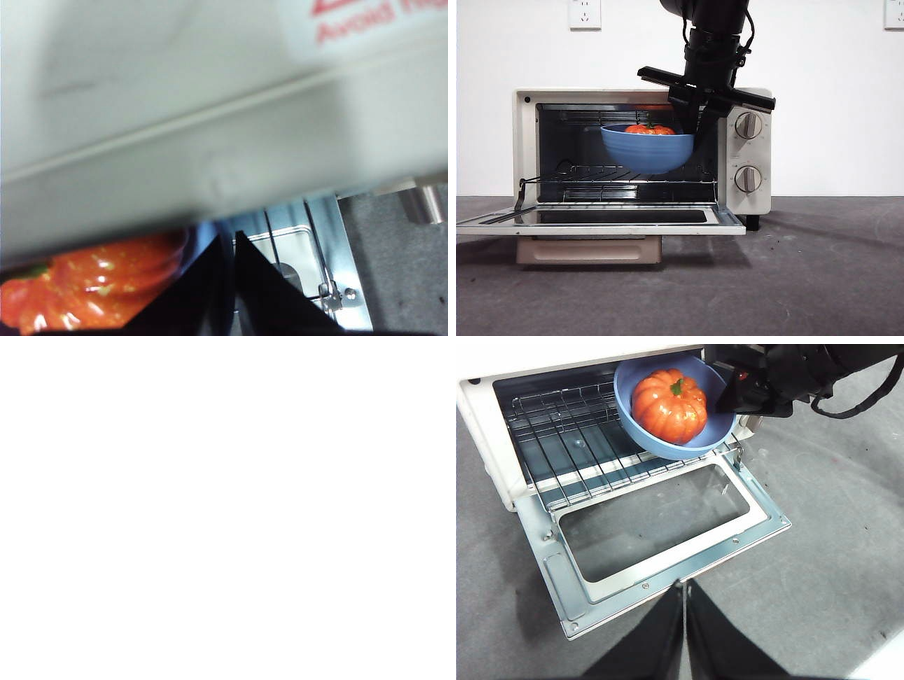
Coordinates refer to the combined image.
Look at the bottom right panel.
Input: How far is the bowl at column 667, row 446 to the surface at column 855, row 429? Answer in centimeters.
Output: About 47.9 cm apart.
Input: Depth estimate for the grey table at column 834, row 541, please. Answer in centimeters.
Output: It's about 46.8 cm away.
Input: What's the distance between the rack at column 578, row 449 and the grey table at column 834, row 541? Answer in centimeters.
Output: They're about 38.2 cm apart.
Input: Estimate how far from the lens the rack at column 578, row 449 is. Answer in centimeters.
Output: About 41.8 cm from the camera.
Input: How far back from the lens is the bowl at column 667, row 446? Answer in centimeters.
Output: It's 31.1 cm away.
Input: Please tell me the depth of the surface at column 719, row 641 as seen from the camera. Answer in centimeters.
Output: I'd say 8.5 cm.
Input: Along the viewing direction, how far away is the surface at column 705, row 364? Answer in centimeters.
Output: I'd estimate 37.2 cm.
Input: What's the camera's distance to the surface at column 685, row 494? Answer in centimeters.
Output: Estimated at 45.3 cm.
